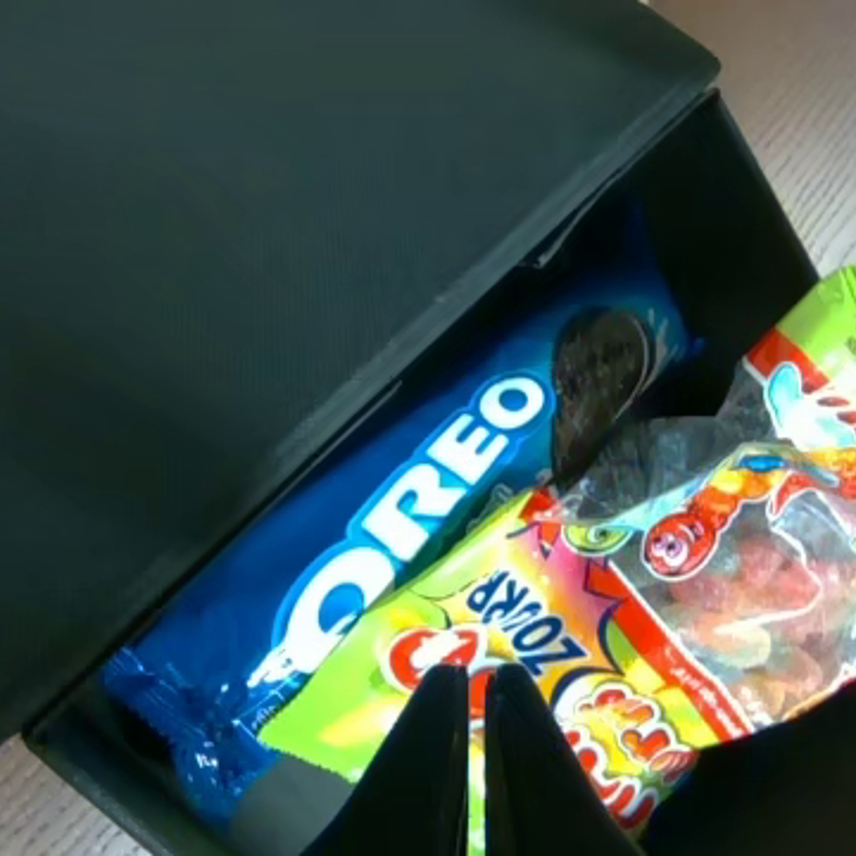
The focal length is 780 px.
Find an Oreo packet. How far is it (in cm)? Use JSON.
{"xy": [517, 417], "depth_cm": 19.0}
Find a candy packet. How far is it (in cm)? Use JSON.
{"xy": [695, 586], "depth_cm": 18.6}
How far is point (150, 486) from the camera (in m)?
0.11
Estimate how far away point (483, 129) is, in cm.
15.9
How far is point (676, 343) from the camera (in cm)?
22.2
